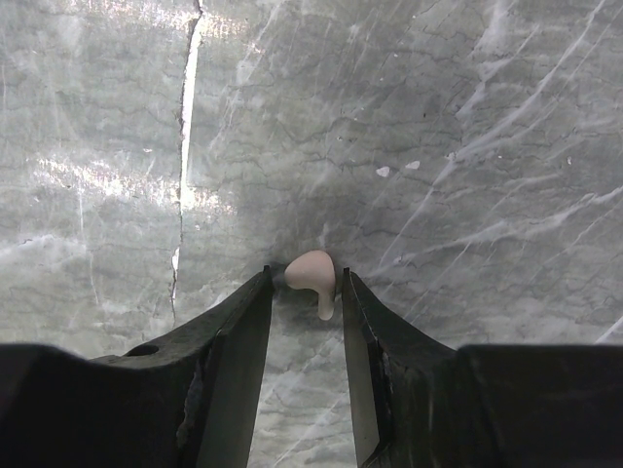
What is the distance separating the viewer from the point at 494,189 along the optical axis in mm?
139

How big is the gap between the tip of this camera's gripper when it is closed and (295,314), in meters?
0.018

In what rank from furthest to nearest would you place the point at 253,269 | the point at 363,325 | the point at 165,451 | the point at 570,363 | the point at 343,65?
the point at 253,269 → the point at 343,65 → the point at 363,325 → the point at 165,451 → the point at 570,363

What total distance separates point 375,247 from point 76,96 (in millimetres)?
115

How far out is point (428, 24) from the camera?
0.118 metres

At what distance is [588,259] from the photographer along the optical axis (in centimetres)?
15.1

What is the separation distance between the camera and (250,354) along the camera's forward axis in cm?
11.1

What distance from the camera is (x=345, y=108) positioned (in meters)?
0.127

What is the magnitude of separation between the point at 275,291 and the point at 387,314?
0.064m

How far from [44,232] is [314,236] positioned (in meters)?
0.101

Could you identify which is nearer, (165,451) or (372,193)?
(165,451)

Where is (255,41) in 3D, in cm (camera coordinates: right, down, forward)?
(-2.0, -6.0, 11.9)

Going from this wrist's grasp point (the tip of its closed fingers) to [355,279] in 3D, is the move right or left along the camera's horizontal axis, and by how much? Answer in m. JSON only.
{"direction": "right", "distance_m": 0.018}

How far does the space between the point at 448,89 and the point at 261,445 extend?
6.98 inches

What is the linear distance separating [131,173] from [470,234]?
0.126m

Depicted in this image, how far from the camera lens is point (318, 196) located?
139 millimetres

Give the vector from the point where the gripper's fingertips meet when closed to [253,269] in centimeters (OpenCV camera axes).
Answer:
(-2.0, -0.4, 0.0)

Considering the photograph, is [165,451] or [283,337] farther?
[283,337]

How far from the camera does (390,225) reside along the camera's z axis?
0.144 m

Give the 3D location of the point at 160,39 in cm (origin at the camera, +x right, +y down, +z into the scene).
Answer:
(-4.9, -6.0, 11.8)

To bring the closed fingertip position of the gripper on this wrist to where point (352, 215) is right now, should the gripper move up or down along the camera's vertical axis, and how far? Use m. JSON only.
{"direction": "up", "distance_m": 0.024}

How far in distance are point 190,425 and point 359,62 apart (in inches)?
4.33

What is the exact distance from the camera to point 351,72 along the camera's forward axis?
123 millimetres

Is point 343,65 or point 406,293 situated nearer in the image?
point 343,65

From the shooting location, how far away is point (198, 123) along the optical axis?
128mm

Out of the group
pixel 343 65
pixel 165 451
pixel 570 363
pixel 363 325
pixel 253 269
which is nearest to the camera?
pixel 570 363

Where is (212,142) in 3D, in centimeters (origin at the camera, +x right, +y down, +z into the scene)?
(-3.6, -3.0, 13.1)
